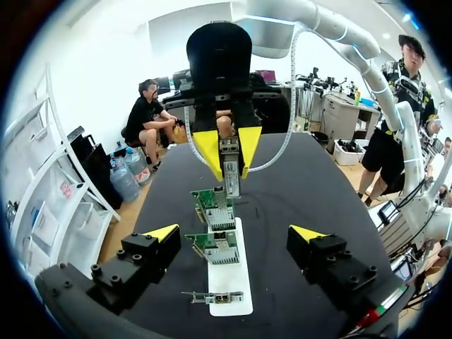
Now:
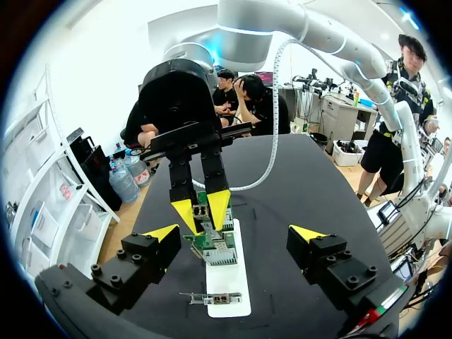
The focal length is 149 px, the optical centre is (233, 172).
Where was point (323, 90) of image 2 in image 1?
[324, 89]
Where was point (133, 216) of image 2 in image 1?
[134, 214]
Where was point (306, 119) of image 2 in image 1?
[308, 117]
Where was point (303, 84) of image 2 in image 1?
[304, 83]
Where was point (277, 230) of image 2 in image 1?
[278, 229]
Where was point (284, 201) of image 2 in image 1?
[285, 200]
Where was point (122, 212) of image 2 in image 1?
[123, 210]
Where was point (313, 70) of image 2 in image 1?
[315, 69]
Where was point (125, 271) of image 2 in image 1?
on the gripper
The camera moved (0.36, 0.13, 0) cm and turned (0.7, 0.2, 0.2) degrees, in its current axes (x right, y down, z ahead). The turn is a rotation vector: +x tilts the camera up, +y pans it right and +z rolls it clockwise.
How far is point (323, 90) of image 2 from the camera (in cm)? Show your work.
Match in image 1: (324, 89)
Lens distortion: too large to triangulate
Estimated depth ≈ 155.7 cm
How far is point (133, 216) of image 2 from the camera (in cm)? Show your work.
Match in image 1: (134, 214)
Lens distortion: too large to triangulate
Estimated depth ≈ 126.0 cm
